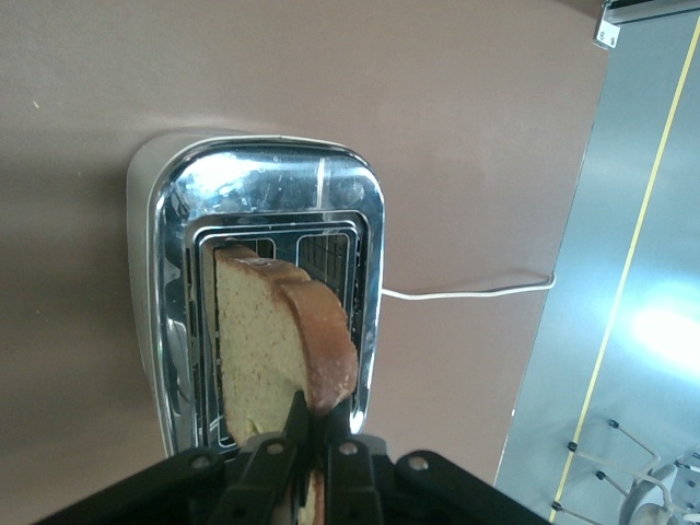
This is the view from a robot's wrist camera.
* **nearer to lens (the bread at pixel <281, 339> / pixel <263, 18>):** The bread at pixel <281, 339>.
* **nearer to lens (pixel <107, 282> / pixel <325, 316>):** Pixel <325, 316>.
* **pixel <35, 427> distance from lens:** 0.38 metres.
